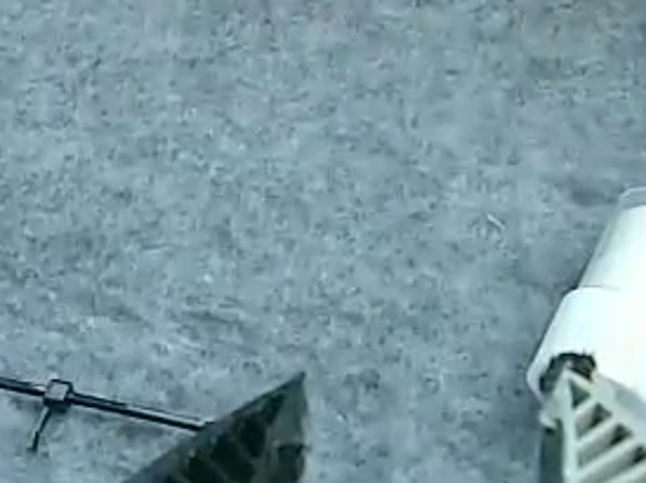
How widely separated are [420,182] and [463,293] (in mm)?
24

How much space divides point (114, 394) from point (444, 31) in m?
0.100

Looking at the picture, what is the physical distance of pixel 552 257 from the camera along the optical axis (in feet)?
0.667

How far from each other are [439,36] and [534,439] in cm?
8.6

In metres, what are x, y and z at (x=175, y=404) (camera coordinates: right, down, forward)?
(-0.027, 0.030, 0.193)

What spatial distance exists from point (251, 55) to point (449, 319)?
0.069 m

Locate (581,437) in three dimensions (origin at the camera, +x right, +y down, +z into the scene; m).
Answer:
(0.029, 0.022, 0.118)

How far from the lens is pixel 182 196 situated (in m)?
0.209

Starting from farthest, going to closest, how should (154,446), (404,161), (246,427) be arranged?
(404,161) → (154,446) → (246,427)

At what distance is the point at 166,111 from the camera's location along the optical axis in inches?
8.50

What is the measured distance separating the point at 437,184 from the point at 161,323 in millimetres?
60

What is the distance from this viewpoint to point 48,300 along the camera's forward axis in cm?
20.1

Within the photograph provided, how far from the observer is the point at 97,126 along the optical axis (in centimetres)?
21.5

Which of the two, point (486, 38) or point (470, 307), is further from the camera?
point (486, 38)

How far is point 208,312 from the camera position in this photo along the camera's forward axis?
20.0cm

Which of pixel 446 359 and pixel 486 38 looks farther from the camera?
pixel 486 38

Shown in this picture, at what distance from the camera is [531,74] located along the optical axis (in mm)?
219

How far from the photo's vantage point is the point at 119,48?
0.222 meters

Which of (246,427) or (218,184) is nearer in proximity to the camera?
(246,427)

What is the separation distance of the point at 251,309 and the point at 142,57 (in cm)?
6.0

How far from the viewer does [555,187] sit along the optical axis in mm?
209

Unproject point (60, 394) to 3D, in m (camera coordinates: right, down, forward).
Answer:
(-0.047, 0.027, 0.191)

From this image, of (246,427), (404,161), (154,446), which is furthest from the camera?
(404,161)
